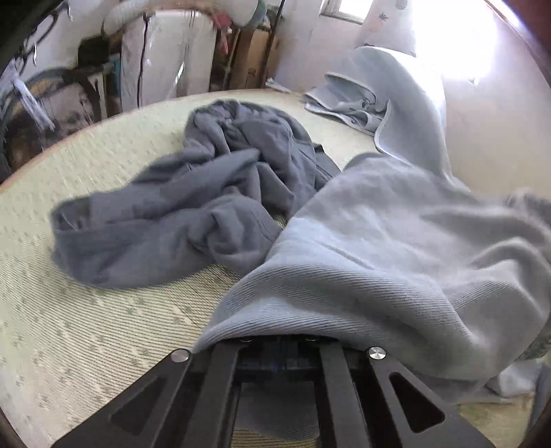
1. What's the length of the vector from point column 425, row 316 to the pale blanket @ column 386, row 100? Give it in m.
0.93 m
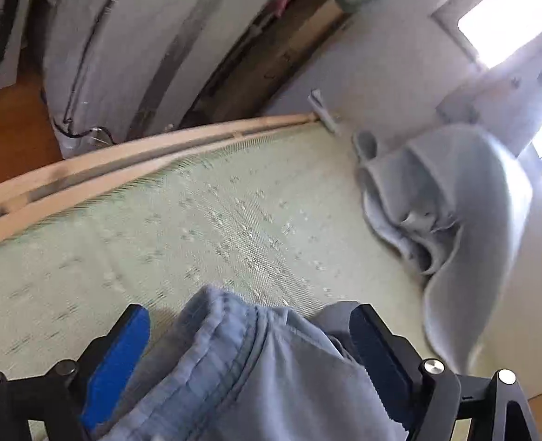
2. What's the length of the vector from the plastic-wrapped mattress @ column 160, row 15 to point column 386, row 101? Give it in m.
0.88 m
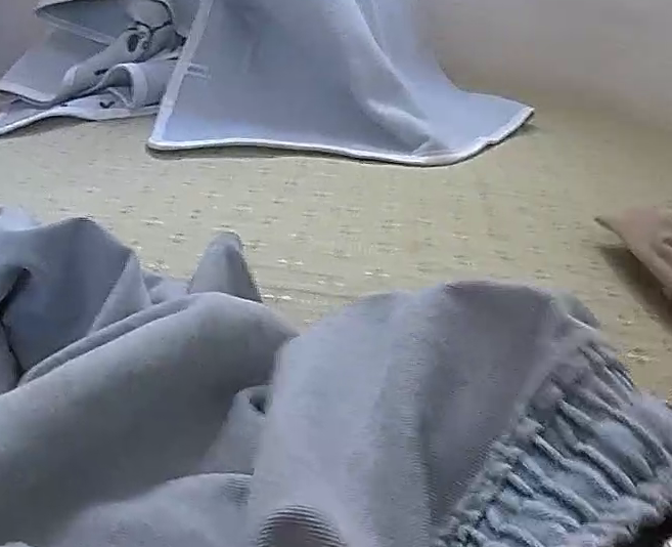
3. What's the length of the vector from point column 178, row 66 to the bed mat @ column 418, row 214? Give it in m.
0.44 m
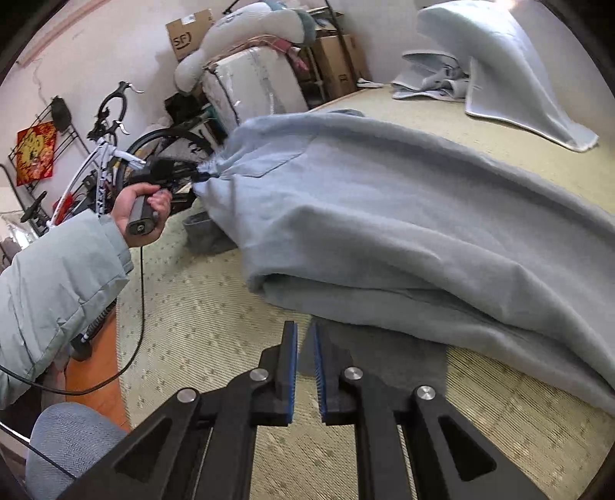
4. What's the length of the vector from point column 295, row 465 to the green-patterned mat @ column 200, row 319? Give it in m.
0.20 m
